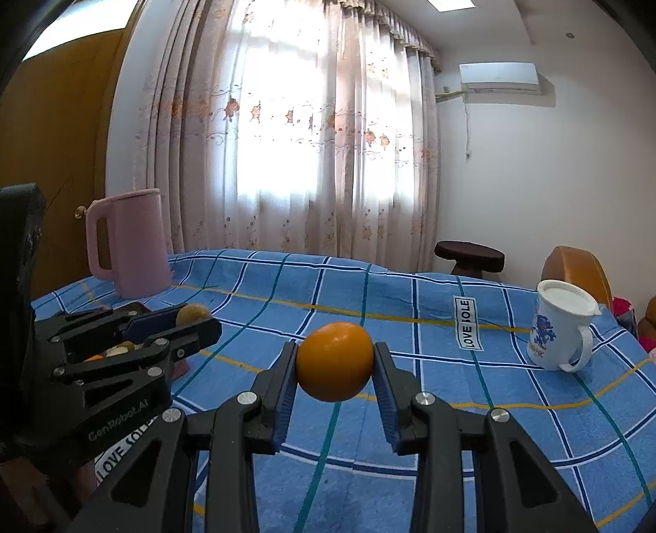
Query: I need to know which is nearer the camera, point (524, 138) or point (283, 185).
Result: point (283, 185)
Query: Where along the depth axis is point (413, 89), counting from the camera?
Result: 179 cm
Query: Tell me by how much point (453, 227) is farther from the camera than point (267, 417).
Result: 221 cm
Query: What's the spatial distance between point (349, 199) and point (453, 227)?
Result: 130 cm
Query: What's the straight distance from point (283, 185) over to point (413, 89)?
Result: 159 cm
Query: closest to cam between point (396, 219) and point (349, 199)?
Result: point (349, 199)
